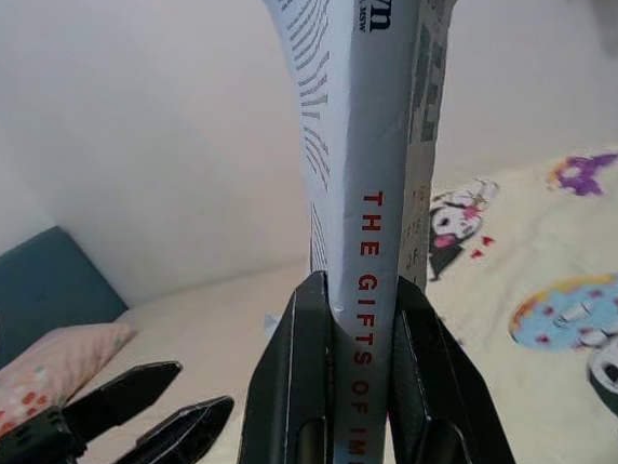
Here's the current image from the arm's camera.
Operator: checking depth order, the point at column 107, row 399 or the point at column 346, row 320 nearer the camera? Answer in a sentence.
Robot: The point at column 346, row 320 is closest.
Operator: Note to self: check how much farther the point at column 41, row 362 is from the camera than the point at column 385, row 247. Answer in a sentence.
Robot: My estimate is 114.5 cm.
Operator: how far away is the point at column 364, row 215 from the point at column 41, row 362
Answer in a sentence.
Robot: I'd say 141.6 cm.
Operator: From where this photo was taken, how far away is the point at column 371, row 275? Tell me briefly.
Robot: Estimated at 7.8 cm.
Operator: From the camera, how far is the point at column 398, row 10? Tell me briefly.
Robot: About 6.7 cm from the camera.
